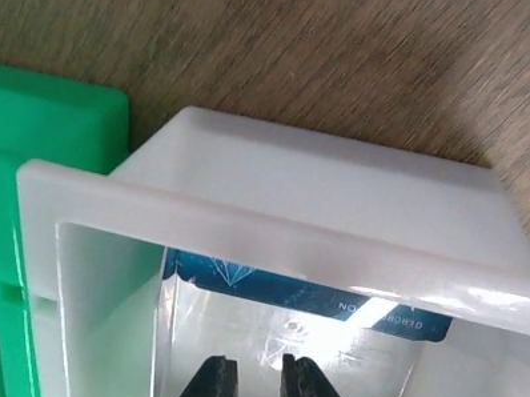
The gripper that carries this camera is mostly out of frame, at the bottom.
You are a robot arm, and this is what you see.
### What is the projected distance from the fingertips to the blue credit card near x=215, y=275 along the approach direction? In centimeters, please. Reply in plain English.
Measured along the approach axis, the fingertips are short of the blue credit card near x=215, y=275 by 7.6cm.

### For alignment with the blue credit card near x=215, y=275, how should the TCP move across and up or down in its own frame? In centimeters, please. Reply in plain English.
In the end effector's frame, pointing the fingers straight at the blue credit card near x=215, y=275 calls for a shift of 1.5cm to the left and 2.5cm down.

